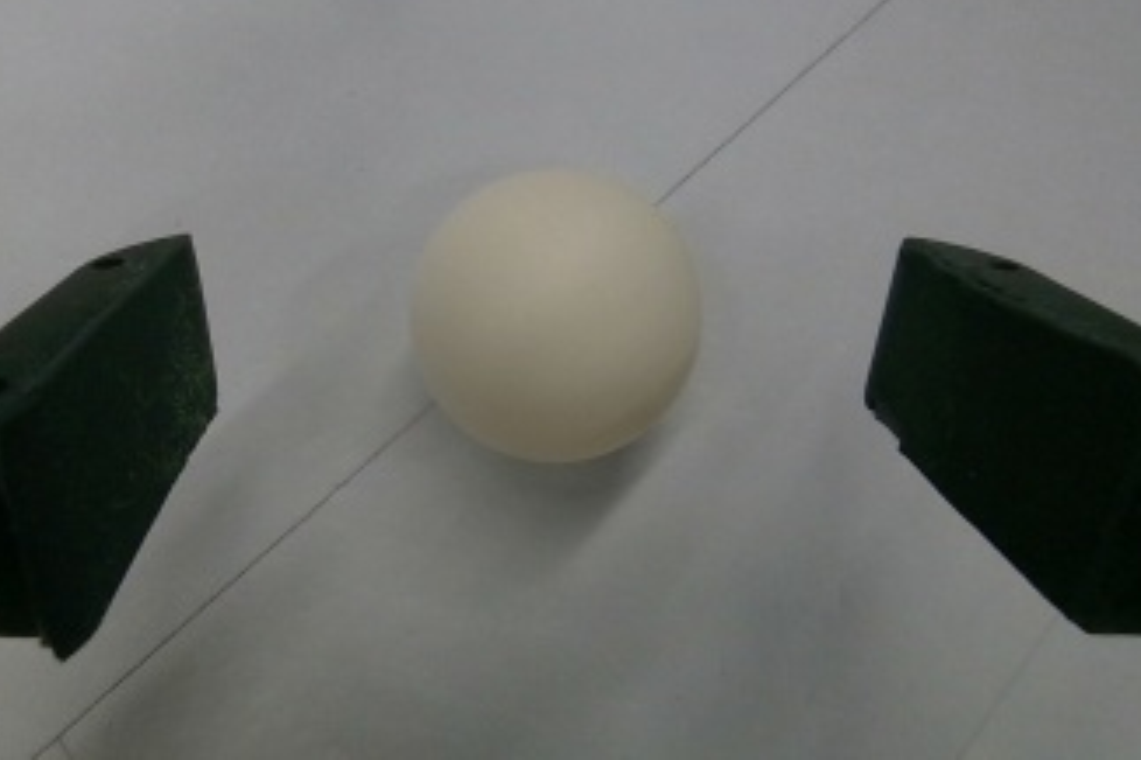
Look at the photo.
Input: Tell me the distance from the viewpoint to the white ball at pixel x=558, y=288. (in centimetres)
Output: approx. 8.9 centimetres
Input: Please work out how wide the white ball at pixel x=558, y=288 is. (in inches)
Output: approx. 1.4 inches
